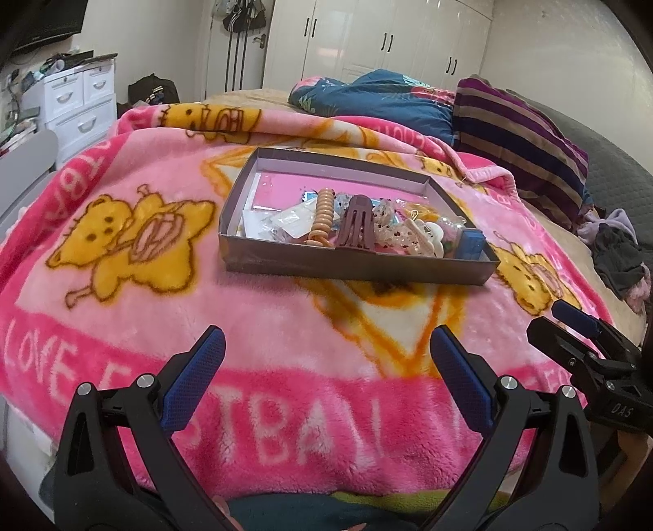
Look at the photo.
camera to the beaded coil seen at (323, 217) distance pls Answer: It's about 236 mm away.
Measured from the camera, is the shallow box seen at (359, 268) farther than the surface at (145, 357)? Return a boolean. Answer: true
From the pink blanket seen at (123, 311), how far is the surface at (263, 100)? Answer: I'd say 1175 mm.
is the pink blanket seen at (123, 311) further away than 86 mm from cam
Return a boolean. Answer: true
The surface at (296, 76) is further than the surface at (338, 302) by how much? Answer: 1876 mm behind.
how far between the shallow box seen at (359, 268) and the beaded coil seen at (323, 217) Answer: I'd say 59 mm.
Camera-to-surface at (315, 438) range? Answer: 127 mm.
